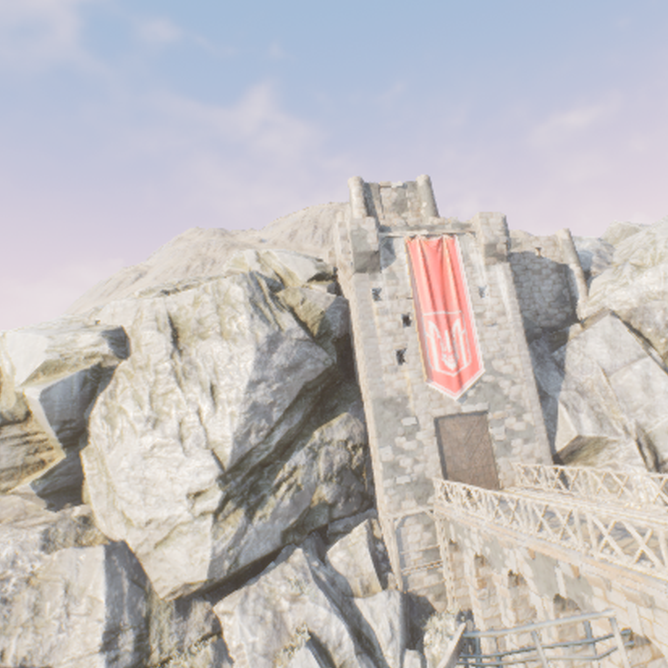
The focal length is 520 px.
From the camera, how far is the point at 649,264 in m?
30.3

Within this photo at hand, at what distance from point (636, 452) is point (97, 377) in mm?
27420

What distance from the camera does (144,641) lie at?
21915 mm

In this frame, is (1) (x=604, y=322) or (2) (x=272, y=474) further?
(1) (x=604, y=322)

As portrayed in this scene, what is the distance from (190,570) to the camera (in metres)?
22.9

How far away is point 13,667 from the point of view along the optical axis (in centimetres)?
2088

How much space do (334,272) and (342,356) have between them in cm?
537

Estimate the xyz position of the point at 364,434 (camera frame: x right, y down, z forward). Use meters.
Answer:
(1.71, 5.07, 27.16)

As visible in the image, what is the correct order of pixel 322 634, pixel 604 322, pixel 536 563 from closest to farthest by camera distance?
1. pixel 536 563
2. pixel 322 634
3. pixel 604 322

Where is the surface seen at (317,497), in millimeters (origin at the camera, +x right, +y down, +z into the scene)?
(-615, 7632, 25543)

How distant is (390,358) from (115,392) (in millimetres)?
13623

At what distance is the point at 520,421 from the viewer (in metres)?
26.6

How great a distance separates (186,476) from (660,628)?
18.3 m

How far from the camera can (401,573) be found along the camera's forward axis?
2437cm

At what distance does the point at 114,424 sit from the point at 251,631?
11.1 meters

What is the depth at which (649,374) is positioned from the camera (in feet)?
88.1

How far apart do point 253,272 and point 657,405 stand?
22.7m

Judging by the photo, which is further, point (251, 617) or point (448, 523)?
point (448, 523)

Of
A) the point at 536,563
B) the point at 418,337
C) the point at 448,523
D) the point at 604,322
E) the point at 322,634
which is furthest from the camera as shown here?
the point at 604,322

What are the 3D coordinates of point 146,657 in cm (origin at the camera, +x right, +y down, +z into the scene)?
(-688, 1205, 2158)

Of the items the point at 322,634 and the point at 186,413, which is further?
the point at 186,413

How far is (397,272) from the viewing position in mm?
27283

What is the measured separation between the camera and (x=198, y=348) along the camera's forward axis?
2651 centimetres
